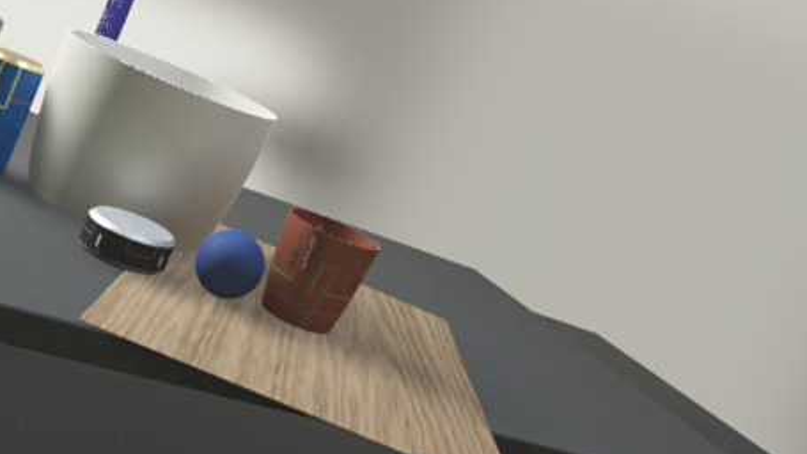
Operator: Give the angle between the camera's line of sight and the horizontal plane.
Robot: ~7°
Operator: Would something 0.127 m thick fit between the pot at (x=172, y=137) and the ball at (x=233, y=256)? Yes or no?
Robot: No
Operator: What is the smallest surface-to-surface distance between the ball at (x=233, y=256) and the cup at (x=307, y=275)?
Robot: ~0.014 m
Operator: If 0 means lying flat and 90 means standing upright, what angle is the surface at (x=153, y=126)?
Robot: ~87°
